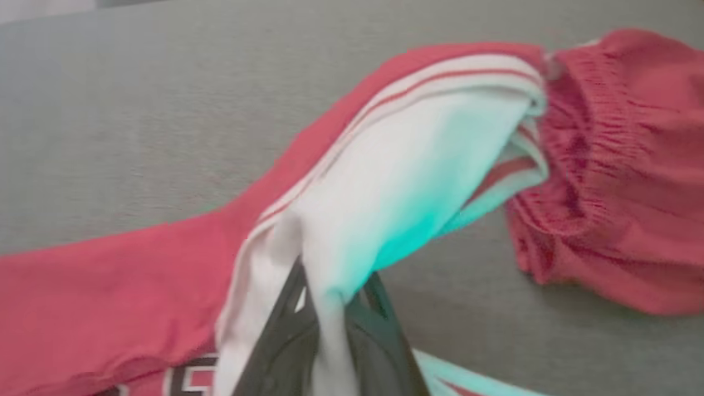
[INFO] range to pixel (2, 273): 196 mm
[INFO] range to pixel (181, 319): 183 mm
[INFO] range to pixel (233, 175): 233 mm
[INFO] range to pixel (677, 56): 244 mm
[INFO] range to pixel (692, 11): 347 mm
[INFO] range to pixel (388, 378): 65 mm
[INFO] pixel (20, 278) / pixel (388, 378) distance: 219 mm
